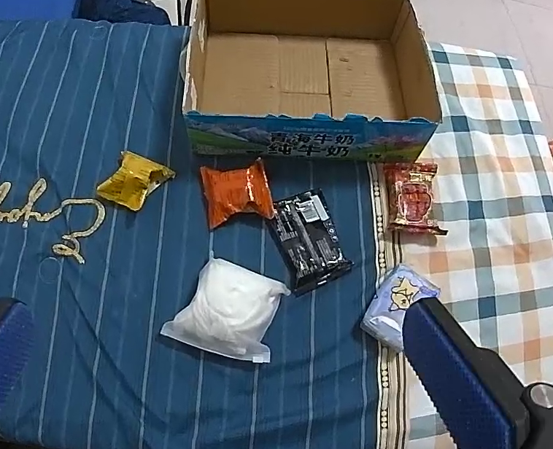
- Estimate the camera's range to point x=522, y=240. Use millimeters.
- 607 mm
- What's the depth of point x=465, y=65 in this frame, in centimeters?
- 72.1 cm
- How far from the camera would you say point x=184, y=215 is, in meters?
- 0.586 m
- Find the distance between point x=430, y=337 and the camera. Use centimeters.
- 11.1 cm
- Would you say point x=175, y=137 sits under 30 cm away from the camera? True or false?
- False
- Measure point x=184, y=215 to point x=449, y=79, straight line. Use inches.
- 19.6 in
